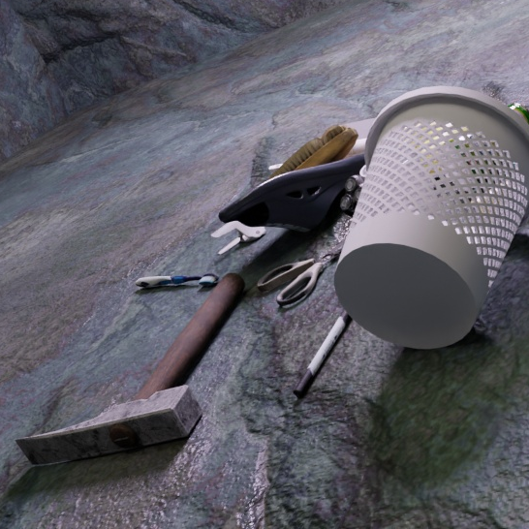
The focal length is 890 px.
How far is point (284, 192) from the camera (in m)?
1.213
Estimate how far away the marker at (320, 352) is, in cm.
90.7
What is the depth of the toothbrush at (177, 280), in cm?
126.7
